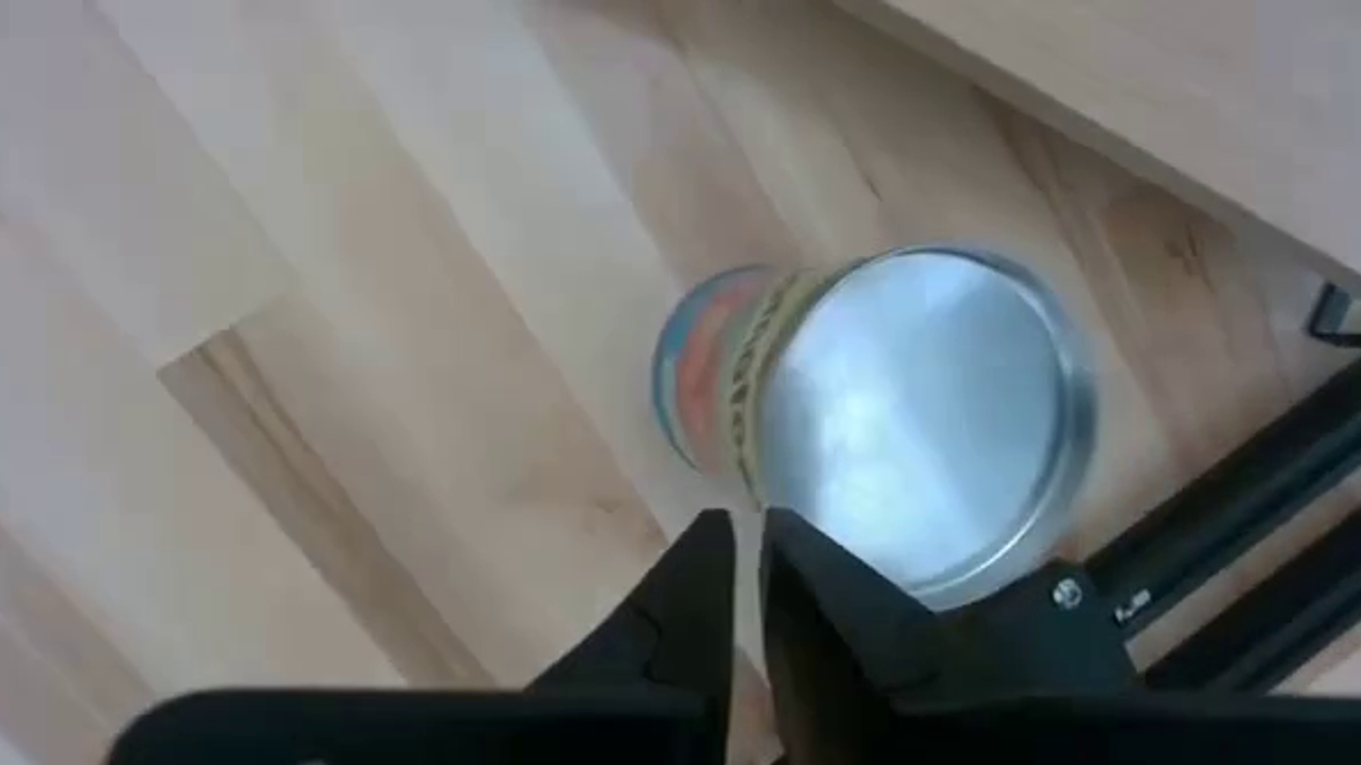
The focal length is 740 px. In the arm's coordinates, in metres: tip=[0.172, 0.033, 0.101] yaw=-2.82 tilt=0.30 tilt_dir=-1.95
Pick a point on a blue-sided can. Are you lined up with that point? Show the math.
Blue-sided can: at (885, 420)
Where the gripper would land: (644, 437)
Gap right in the picture ≈ 0.023 m
Gap up in the picture ≈ 0.018 m
Picture right, in the arm's axes = (cos(yaw), sin(yaw)) = (cos(-2.82), sin(-2.82)) = (-0.949, -0.316)
Picture up, in the arm's axes = (-sin(yaw), cos(yaw)) = (0.316, -0.949)
Move = gap right × picture right + gap up × picture up = 0.023 × (-0.949, -0.316) + 0.018 × (0.316, -0.949) = (-0.016, -0.024) m
Target = tip + move = (0.172, 0.033) + (-0.016, -0.024) = (0.156, 0.009) m
Length of the move = √((-0.016)² + (-0.024)²) = 0.029 m
Lined up (within 0.02 m)? 0.029 ≥ 0.02, so no
